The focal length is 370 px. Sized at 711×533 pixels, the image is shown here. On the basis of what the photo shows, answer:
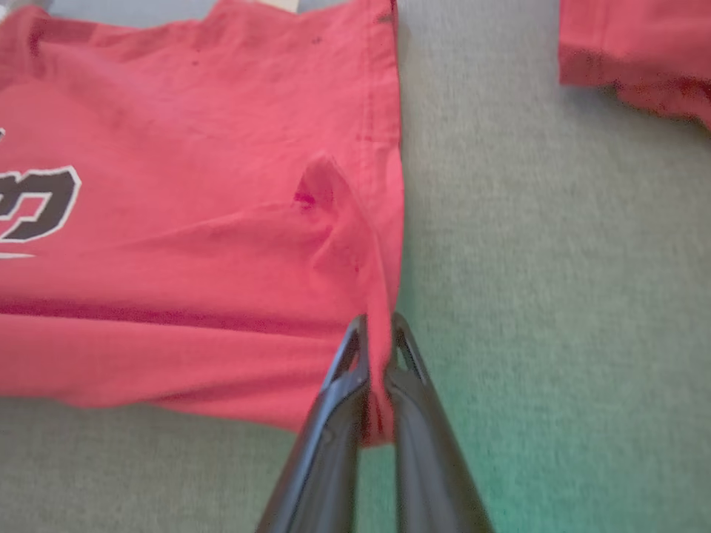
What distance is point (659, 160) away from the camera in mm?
152

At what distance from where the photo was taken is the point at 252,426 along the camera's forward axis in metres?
0.12

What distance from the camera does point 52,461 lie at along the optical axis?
0.13 meters

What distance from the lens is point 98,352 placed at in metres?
0.13

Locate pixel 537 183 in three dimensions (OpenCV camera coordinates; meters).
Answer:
(0.077, -0.035, 0.153)

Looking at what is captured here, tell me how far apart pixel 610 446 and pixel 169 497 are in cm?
14.3

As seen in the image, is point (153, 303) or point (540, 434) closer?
point (540, 434)

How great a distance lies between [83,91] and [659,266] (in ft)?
1.00

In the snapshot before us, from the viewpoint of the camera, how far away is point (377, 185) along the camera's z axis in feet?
0.51

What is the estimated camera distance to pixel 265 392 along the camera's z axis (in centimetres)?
12.4

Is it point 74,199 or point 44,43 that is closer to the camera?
point 74,199

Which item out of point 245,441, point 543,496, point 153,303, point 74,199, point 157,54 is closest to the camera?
point 543,496

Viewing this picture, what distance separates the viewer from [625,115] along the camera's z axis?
0.548 feet

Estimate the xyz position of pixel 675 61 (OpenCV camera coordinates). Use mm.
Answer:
(123, -79, 135)

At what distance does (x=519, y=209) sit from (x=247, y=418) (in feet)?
0.43

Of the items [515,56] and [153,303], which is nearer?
[153,303]

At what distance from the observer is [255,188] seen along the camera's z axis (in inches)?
6.59

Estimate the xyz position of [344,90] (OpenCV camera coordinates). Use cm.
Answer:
(-0.5, -9.0, 19.5)

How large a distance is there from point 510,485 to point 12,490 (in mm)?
174

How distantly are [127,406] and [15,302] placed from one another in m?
0.07

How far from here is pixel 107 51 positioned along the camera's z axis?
0.812 ft

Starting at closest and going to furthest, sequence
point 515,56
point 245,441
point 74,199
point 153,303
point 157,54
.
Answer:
point 245,441
point 153,303
point 74,199
point 515,56
point 157,54

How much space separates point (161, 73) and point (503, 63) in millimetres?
195
